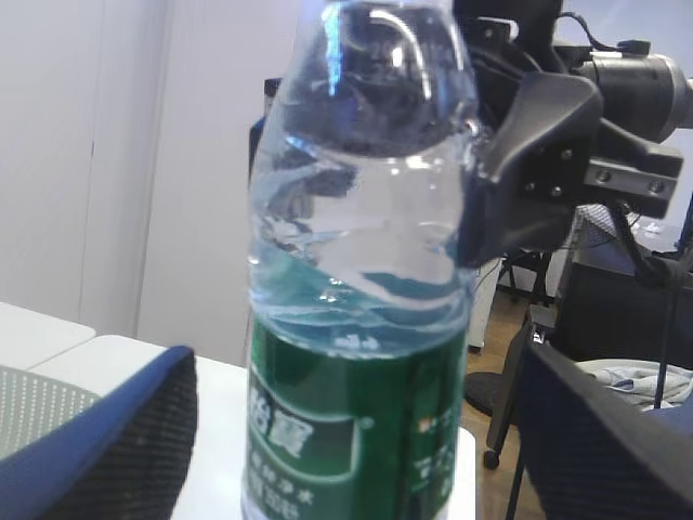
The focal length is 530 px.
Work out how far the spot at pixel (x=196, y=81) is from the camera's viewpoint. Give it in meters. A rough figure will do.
1.86
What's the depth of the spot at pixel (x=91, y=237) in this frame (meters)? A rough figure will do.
1.77
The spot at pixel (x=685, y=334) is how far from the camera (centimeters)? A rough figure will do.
176
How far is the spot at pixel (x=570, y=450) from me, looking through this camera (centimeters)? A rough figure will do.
9
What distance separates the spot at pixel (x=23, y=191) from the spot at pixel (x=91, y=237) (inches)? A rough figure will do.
15
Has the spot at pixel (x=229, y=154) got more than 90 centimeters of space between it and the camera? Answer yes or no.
Yes.
